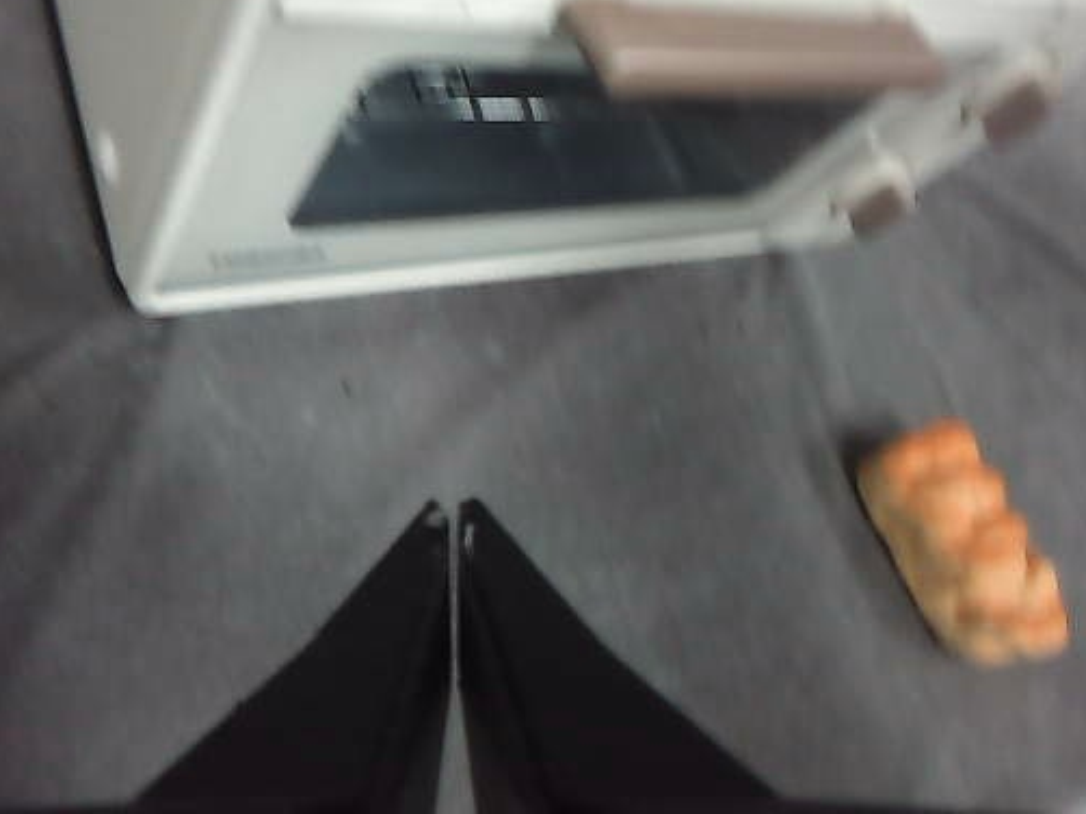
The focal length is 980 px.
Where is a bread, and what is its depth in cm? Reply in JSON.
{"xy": [981, 581], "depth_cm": 41.4}
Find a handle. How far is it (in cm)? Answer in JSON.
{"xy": [647, 50], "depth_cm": 24.8}
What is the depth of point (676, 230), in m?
0.448
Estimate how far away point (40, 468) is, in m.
0.320
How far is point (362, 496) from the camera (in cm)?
36.2
